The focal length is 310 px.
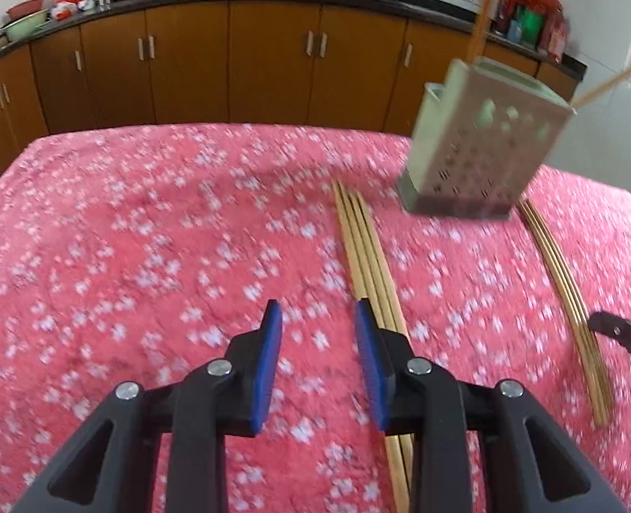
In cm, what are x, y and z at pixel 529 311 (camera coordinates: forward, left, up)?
(20.9, -17.5, -4.8)

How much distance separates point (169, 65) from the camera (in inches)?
42.31

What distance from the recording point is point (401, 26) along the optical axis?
1018 mm

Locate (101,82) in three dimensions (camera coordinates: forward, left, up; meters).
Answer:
(1.058, 1.044, 0.816)

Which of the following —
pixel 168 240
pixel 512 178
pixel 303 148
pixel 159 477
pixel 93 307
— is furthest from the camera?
pixel 303 148

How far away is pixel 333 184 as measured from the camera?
0.914 feet

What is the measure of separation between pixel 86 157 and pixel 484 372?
42.9 cm

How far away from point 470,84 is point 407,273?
5.69 inches

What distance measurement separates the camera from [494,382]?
16.9cm

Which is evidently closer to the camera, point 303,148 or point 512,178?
point 512,178

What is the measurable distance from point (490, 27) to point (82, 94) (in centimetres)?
243.8

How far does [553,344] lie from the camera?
190 mm

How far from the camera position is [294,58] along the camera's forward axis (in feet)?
3.704

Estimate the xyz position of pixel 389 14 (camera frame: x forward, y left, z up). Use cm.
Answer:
(97.8, -30.9, 99.8)

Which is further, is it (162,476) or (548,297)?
(548,297)

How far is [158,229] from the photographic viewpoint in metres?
0.220

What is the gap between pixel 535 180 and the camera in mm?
362

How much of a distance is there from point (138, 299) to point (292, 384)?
112 mm

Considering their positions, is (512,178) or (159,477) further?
(512,178)

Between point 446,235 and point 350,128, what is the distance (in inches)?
51.62

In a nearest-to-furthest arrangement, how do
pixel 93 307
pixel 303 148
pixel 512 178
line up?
pixel 93 307 < pixel 512 178 < pixel 303 148

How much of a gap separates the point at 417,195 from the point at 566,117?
16.1 cm

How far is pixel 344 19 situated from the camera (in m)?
0.999
